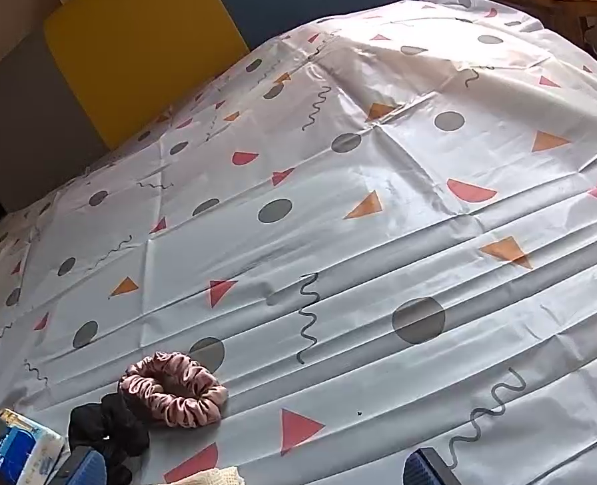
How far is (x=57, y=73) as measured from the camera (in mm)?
764

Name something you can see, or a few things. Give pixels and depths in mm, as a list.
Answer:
- black scrunchie (110, 437): 200 mm
- pink scrunchie (174, 390): 232 mm
- tissue pack (22, 457): 210 mm

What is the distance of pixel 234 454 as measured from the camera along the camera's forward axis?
19.8 cm

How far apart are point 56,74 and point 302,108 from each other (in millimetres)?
670

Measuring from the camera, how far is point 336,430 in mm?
190

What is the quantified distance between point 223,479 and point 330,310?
12.1 centimetres

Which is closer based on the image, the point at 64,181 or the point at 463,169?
the point at 463,169

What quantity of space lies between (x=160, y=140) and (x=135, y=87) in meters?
0.294

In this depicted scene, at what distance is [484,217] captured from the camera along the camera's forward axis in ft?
0.847

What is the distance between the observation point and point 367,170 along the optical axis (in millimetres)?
340

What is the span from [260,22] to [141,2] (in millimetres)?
250

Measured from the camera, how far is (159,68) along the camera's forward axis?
30.70 inches

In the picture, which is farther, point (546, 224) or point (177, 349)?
point (177, 349)

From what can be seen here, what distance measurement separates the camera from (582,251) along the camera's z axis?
21.1cm

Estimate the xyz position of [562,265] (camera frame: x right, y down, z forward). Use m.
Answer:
(0.158, 0.004, 0.210)

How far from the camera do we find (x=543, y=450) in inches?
5.69

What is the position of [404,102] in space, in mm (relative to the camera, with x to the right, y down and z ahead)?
(105, -141, 379)

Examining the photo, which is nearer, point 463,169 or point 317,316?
point 317,316
